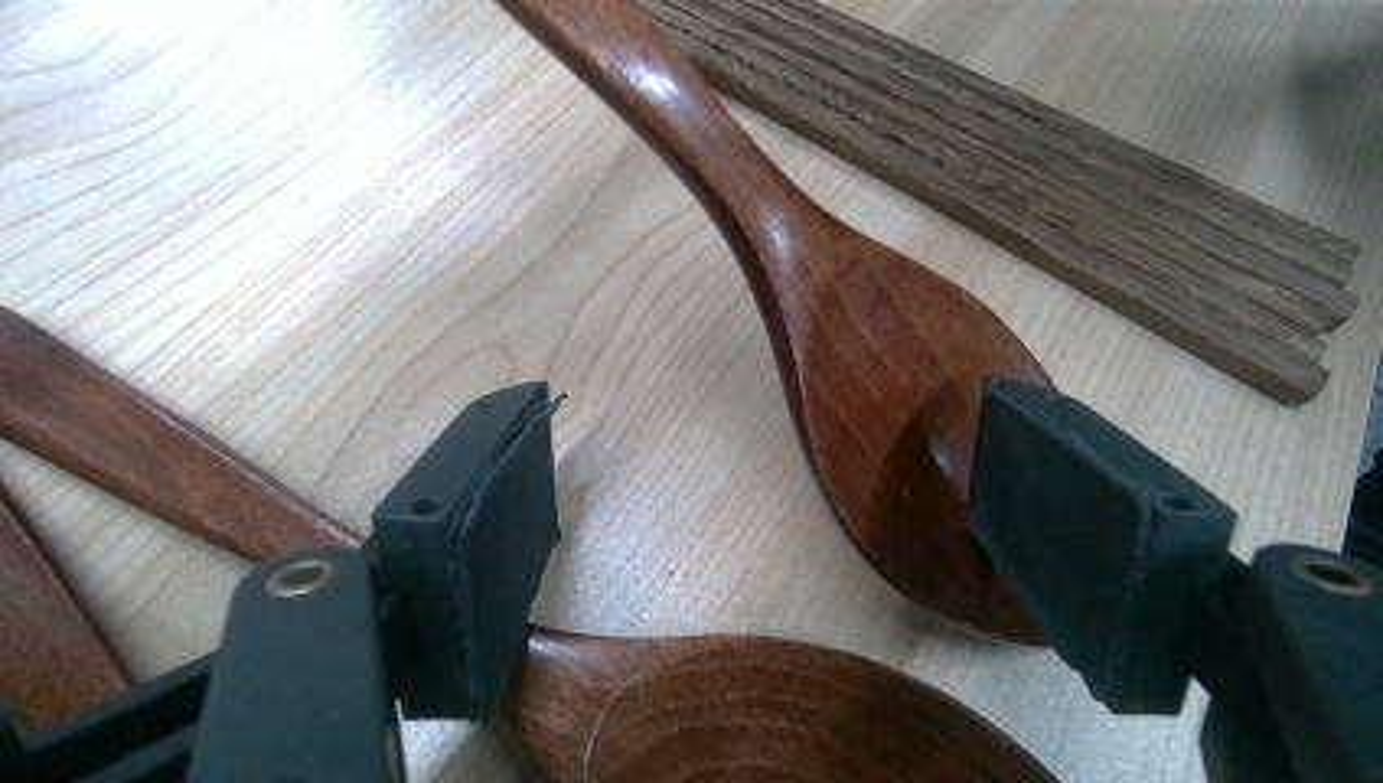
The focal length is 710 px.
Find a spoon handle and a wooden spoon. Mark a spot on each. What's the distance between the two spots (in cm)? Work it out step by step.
Spoon handle: at (73, 415), depth ≈ 10.5 cm
Wooden spoon: at (892, 344), depth ≈ 9.2 cm
Gap in the image plane ≈ 11.9 cm
Depth gap = 10.5 − 9.2 = 1.3 cm
Total distance = √(gap in the image plane² + depth gap²) = √(11.9² + 1.3²) = 12.0 cm
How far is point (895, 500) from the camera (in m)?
0.09
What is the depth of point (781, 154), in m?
0.15
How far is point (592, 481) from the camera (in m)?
0.11
